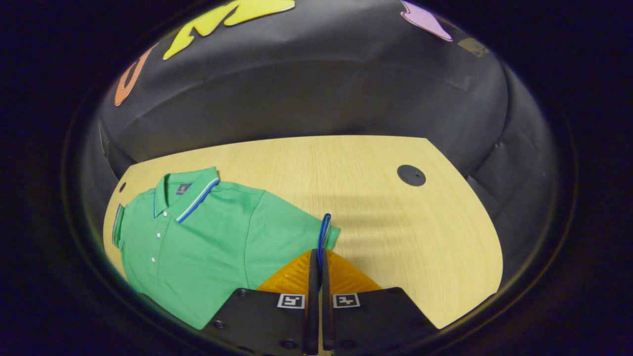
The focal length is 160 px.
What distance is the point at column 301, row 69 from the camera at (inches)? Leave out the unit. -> 8.7
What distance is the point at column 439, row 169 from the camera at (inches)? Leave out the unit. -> 9.8
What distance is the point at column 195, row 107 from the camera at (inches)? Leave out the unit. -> 9.6
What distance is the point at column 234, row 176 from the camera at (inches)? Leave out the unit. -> 9.7
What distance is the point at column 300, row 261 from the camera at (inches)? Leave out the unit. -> 4.6
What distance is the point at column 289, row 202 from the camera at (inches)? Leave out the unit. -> 8.0
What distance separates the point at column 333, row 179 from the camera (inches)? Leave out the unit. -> 9.3
